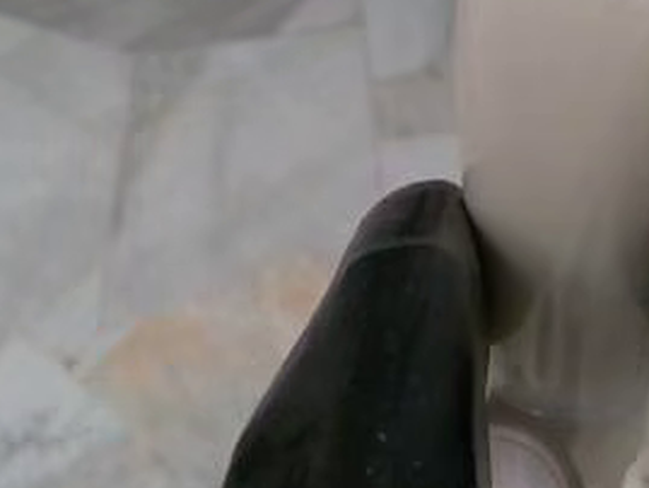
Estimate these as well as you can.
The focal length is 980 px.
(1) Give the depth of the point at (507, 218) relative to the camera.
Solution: 8.4 cm.
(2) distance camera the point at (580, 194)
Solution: 7.8 cm.
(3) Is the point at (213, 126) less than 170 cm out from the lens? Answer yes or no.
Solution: Yes.
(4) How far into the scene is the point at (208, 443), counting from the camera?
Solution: 95.5 cm.
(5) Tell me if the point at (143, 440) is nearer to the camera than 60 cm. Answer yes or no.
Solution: No.
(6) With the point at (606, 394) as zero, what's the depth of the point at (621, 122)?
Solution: -2.5 cm.
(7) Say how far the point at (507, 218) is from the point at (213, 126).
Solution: 118.7 cm.
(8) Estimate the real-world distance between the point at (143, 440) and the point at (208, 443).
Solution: 6.4 cm.
